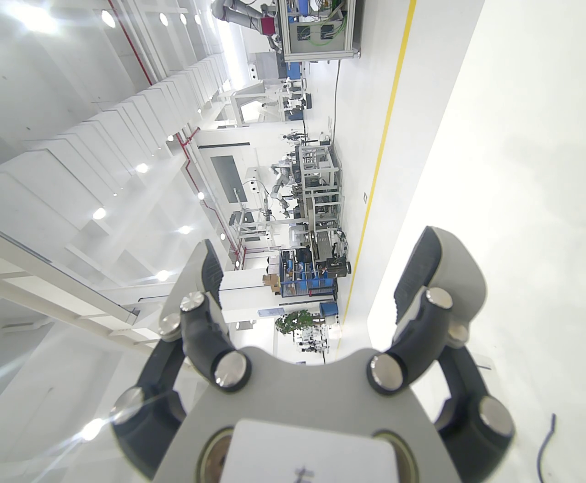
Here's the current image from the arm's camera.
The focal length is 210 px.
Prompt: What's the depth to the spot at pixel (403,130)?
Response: 171.6 cm

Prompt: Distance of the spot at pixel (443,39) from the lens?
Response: 118.9 cm

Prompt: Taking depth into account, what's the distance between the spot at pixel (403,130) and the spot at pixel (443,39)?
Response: 59.9 cm

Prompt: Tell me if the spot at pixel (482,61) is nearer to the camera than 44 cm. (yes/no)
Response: yes

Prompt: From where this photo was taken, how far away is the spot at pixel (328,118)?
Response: 437.5 cm

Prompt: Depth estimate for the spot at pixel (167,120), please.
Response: 419.9 cm

